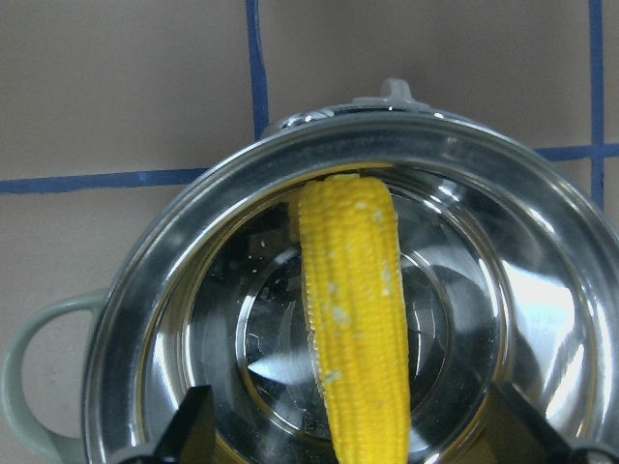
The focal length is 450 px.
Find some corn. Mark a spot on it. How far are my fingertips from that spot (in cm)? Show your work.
Where the fingertips would meet: pixel (346, 394), depth ≈ 16.0 cm
Corn: pixel (355, 313), depth ≈ 22.3 cm
Forward = object depth − fingertip depth = 22.3 − 16.0 = 6.3 cm
Right of the fingertips ≈ 0.9 cm
Down from the fingertips ≈ -1.7 cm
Straight-line distance = √(forward² + right² + down²) = √(6.3² + 0.9² + (-1.7)²) = 6.6 cm
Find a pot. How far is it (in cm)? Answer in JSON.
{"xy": [546, 239], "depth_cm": 21.7}
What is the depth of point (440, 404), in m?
0.287
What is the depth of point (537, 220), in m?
0.210
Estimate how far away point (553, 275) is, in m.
0.231
